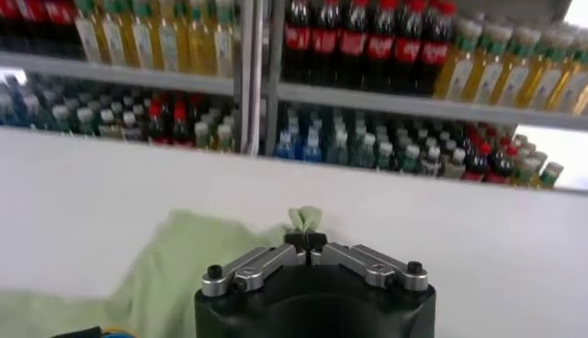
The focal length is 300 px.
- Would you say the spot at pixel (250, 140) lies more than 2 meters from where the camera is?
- no
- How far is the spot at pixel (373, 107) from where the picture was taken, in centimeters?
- around 81.5 centimeters
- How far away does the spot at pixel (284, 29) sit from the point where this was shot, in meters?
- around 0.759 meters
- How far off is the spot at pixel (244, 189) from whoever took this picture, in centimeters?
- around 28.1 centimeters
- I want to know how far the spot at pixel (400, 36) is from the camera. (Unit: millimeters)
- around 762 millimeters
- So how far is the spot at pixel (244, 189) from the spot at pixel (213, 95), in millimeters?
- around 852 millimeters
